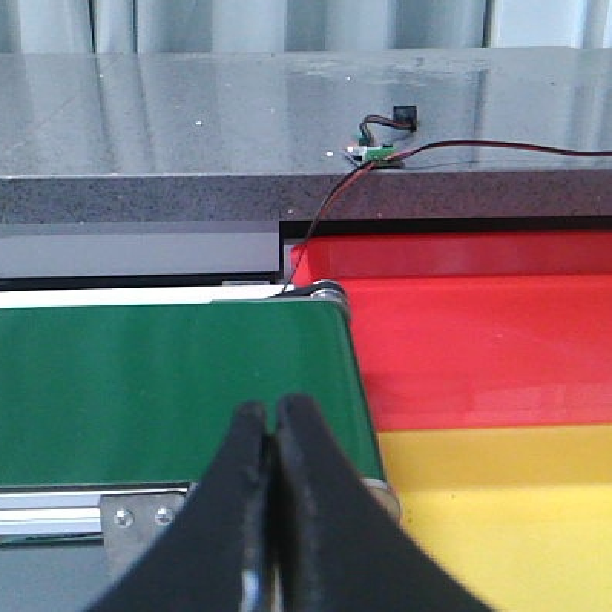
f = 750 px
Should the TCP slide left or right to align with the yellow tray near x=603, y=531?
right
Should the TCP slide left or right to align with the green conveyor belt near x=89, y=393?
left
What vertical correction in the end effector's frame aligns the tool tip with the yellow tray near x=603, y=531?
17.8 centimetres down
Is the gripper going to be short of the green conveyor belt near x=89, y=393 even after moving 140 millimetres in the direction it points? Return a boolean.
true
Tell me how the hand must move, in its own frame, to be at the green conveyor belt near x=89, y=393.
8.6 centimetres left, 11.3 centimetres down and 20.6 centimetres forward
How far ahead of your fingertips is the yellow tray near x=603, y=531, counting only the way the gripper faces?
19.3 centimetres
